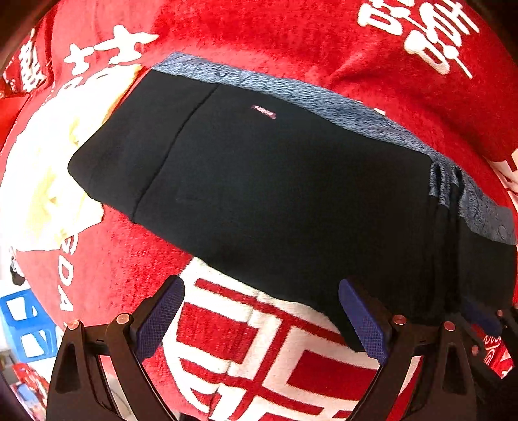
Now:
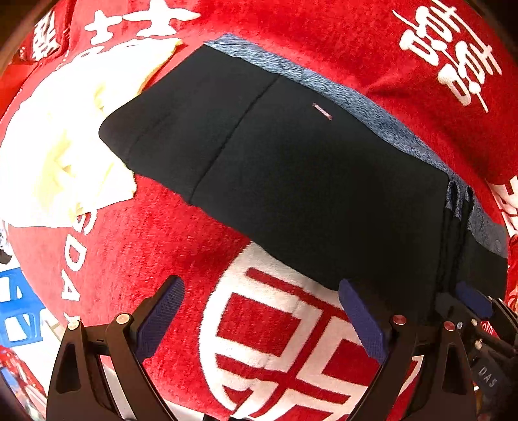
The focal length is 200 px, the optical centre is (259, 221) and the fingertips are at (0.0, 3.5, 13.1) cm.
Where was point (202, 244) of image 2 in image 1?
[154, 258]
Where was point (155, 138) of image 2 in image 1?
[107, 169]
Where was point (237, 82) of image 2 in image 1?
[175, 100]
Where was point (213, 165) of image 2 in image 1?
[150, 186]
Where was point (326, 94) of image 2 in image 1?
[268, 92]
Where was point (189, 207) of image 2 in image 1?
[140, 226]
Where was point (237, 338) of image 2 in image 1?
[196, 344]
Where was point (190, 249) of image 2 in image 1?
[145, 263]
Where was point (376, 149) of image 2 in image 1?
[333, 140]
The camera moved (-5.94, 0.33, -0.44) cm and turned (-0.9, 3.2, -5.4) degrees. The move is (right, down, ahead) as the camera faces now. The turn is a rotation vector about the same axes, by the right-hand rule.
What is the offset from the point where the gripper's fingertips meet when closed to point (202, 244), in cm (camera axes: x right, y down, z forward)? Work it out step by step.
In image 1: (154, 258)
Lens distortion: too large to triangulate
Depth ~ 16.3 cm
Right of the camera ~ -4.9 cm
Down from the camera ~ 2.0 cm
From the fingertips = (right, down, depth) - fingertips = (-4.9, 2.0, 16.3) - (0.0, 3.5, 13.1) = (-4.9, -1.5, 3.2) cm
If I closed now, would that point be between the fingertips? no
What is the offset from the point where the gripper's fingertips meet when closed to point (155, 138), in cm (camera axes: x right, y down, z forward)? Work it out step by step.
In image 1: (107, 169)
Lens distortion: too large to triangulate
Depth ~ 14.4 cm
Right of the camera ~ -8.9 cm
Down from the camera ~ -7.1 cm
From the fingertips = (right, down, depth) - fingertips = (-8.9, -7.1, 14.4) - (0.0, 3.5, 13.1) = (-8.9, -10.6, 1.3) cm
If I closed now, would that point be between the fingertips? no
